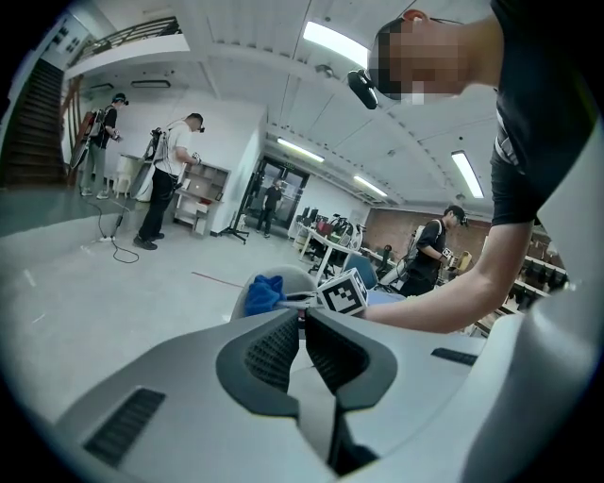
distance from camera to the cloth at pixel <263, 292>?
0.9 ft
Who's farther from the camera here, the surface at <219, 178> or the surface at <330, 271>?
the surface at <330, 271>
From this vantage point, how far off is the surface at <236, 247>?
8.5 ft
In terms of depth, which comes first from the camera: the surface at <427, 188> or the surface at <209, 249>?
the surface at <209, 249>
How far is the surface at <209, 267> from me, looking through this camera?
5.3 ft
